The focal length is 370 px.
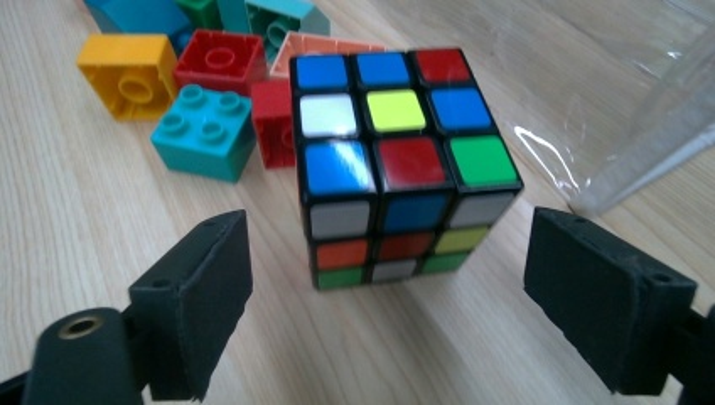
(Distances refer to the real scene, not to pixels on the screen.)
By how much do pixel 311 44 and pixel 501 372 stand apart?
0.157 metres

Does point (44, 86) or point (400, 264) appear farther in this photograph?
point (44, 86)

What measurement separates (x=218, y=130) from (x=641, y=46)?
0.251 metres

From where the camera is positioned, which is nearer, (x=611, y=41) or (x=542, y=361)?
(x=542, y=361)

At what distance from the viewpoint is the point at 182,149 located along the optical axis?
14.0 centimetres

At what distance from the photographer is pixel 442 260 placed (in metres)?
0.126

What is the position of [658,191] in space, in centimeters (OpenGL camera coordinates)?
(13.6, 0.5, -16.4)

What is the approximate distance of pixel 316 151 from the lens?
9.1 cm

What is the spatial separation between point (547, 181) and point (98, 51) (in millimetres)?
197

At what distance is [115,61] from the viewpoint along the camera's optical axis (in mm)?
145

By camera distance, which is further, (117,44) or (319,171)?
(117,44)

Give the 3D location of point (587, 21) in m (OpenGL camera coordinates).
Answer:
(0.149, 0.117, -0.235)

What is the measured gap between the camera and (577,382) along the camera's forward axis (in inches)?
4.75

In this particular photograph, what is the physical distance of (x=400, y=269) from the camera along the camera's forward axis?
126 millimetres

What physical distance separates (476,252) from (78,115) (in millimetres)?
188

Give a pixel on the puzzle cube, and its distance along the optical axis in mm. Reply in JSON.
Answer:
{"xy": [397, 161], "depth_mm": 91}

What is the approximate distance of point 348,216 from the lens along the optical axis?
91 mm

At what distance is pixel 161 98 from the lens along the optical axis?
165mm
